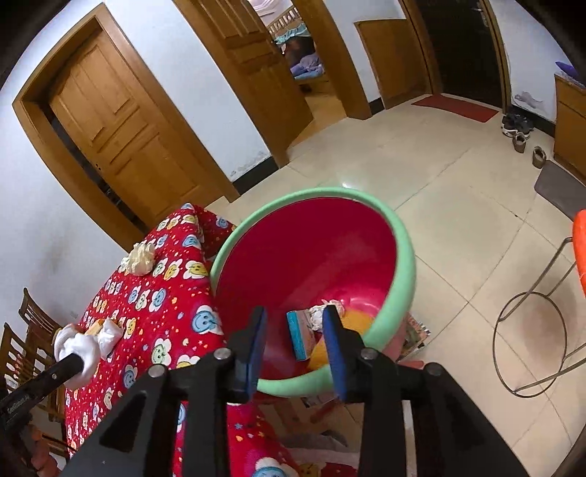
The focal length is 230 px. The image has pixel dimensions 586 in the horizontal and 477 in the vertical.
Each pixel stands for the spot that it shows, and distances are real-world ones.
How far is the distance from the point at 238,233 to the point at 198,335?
157mm

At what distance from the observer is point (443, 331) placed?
534mm

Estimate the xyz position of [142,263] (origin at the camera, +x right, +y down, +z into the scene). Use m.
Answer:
(-0.242, 0.014, 0.301)

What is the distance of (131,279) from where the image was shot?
1.147 ft

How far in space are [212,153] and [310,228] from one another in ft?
4.341

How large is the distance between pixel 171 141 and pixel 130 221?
2.822 ft

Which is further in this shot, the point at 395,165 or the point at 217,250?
the point at 395,165

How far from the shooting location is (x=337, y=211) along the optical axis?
0.926ft

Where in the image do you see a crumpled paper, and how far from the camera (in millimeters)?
(316,316), 410 millimeters

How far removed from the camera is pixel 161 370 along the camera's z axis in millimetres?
65

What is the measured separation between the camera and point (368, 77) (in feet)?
4.518

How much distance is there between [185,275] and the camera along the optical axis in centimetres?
26.1

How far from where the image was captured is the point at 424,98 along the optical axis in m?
1.518

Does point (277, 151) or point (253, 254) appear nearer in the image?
point (253, 254)

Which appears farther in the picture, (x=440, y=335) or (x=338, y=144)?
(x=338, y=144)

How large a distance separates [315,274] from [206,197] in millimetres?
1580

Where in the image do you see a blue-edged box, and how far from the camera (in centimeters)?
(299, 336), 36.9 centimeters

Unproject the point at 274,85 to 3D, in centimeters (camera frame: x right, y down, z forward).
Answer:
(-16.5, -149.4, 156.7)

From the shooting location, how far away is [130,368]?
0.202m
